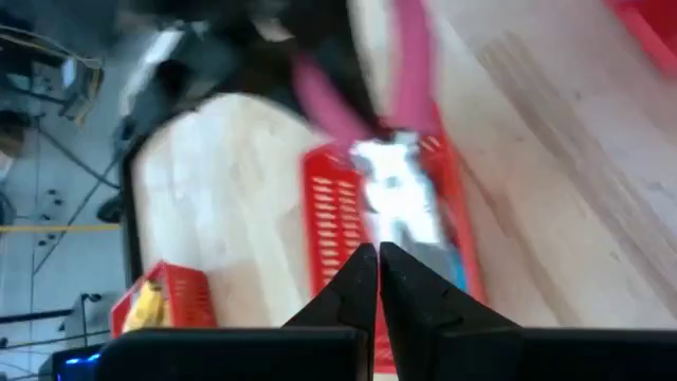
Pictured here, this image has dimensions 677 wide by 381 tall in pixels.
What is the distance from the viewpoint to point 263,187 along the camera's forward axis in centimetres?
36.7

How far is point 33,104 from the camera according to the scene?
3.644m

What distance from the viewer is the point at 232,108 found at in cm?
42.7

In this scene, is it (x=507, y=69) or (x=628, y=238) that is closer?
(x=628, y=238)

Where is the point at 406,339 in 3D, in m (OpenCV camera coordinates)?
(0.015, 0.032, 0.076)

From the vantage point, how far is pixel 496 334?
4.1cm

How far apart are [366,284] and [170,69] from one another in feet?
0.453

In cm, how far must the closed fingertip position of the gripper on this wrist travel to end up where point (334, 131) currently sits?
7.2

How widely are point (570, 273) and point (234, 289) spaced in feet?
1.038

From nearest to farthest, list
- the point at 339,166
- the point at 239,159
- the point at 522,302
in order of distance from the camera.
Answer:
the point at 522,302, the point at 339,166, the point at 239,159

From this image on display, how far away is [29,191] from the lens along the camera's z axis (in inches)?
155.43

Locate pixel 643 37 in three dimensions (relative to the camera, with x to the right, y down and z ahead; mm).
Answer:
(162, -84, 182)

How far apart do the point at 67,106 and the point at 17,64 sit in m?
0.508

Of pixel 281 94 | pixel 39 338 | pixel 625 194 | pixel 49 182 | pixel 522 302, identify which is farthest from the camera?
pixel 49 182

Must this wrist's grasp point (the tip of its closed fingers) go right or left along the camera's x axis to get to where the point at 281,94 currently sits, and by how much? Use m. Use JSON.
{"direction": "left", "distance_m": 0.038}

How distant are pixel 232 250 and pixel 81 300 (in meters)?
3.392

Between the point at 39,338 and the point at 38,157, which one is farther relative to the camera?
the point at 38,157

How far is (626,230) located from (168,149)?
0.544 meters

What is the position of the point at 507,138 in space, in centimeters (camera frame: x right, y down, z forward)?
(10.7, -3.7, 22.1)

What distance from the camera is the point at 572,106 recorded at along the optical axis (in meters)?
0.200

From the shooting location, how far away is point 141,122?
0.174 meters

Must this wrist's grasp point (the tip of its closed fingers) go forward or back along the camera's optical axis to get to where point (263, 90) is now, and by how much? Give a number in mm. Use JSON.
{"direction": "forward", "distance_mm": 47}

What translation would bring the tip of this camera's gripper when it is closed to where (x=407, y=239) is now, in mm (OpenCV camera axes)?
(24, 4, 67)

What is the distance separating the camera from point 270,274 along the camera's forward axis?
344 millimetres

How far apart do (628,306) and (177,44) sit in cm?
25.2

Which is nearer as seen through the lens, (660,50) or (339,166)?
(660,50)

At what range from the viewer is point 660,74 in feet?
0.583
